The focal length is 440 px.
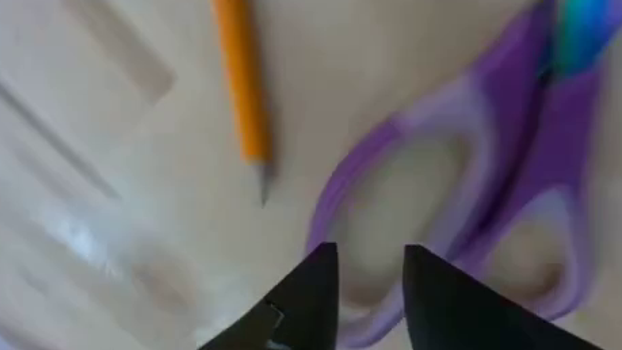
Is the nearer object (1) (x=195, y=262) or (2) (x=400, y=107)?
(2) (x=400, y=107)

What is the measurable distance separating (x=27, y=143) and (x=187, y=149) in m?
0.052

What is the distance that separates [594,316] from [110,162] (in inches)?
6.13

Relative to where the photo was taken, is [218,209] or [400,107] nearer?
[400,107]

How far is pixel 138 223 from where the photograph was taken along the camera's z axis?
0.144m

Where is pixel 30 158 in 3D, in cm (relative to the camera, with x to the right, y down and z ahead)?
(-8.8, -0.5, 14.0)

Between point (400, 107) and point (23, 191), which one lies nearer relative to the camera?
point (400, 107)

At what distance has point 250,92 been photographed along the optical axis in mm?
116

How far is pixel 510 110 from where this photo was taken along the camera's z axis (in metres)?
0.104

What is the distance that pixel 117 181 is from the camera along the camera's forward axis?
0.138 metres

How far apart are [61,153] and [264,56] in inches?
2.86

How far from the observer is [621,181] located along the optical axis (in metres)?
0.111

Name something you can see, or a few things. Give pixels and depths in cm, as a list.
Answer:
- orange pencil (236,48): 11.2 cm

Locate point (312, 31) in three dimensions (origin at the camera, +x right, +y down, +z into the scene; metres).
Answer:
(0.000, -0.035, 0.110)

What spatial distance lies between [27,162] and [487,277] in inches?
5.77

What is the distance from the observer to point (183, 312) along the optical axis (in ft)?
0.515

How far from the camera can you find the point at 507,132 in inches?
4.18

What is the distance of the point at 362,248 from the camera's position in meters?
0.133
